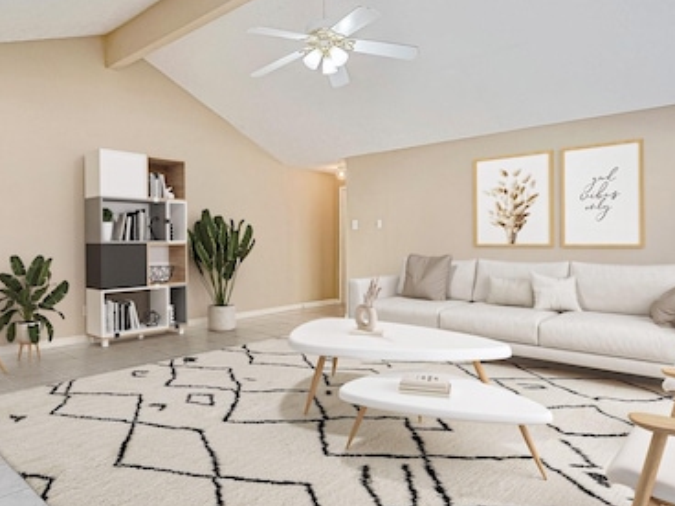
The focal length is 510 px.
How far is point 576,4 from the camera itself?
3670 millimetres

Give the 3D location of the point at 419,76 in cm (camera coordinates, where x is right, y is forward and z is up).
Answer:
(76, 488, 168)

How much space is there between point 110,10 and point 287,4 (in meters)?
1.54

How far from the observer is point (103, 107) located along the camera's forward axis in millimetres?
5297

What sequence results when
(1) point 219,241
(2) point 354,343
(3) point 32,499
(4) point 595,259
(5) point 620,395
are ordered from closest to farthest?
(3) point 32,499, (2) point 354,343, (5) point 620,395, (4) point 595,259, (1) point 219,241

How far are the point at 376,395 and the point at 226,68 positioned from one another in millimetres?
4338

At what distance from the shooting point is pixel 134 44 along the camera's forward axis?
475 centimetres

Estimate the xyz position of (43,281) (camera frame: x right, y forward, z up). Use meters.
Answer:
(-2.58, 4.35, -0.25)

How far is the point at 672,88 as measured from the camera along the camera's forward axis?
14.2 feet

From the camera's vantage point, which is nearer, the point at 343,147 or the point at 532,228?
the point at 532,228

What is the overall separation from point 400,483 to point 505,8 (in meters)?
3.36

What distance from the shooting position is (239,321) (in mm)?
6519

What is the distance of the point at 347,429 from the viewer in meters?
2.78

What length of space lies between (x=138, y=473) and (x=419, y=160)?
4853mm

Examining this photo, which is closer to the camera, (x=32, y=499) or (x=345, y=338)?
(x=32, y=499)

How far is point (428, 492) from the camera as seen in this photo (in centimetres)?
215

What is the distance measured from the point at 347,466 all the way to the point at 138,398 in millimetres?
1638

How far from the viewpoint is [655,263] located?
467cm

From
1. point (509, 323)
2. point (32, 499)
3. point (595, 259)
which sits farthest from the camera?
point (595, 259)

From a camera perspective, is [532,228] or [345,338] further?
[532,228]

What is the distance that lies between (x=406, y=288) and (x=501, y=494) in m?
3.42

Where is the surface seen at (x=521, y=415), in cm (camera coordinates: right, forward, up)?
(74, 214, -66)

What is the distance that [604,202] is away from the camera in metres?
4.93
